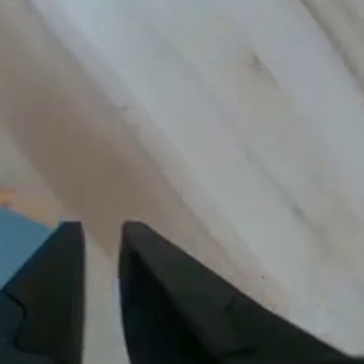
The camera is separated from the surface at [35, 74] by 7.3 inches.
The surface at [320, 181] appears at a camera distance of 8.6 inches.
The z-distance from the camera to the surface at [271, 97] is 8.2 inches.
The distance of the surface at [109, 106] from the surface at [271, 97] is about 2.3 inches.
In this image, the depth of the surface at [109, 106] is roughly 7.7 inches.
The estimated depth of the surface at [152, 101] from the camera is 7.8 inches.
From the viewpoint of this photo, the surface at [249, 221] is 8.4 inches away.
